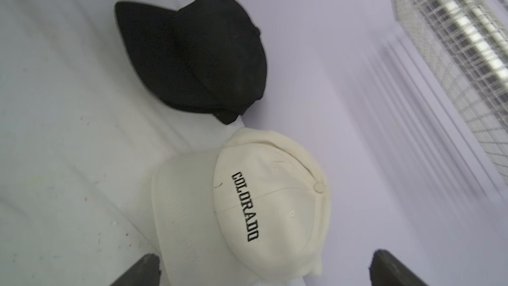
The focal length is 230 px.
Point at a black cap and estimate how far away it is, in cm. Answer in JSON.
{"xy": [195, 49], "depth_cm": 33.8}
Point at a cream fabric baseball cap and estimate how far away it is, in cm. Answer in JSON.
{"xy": [242, 199], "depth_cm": 28.3}
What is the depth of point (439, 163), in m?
0.33
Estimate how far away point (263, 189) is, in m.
0.28
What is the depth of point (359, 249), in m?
0.39
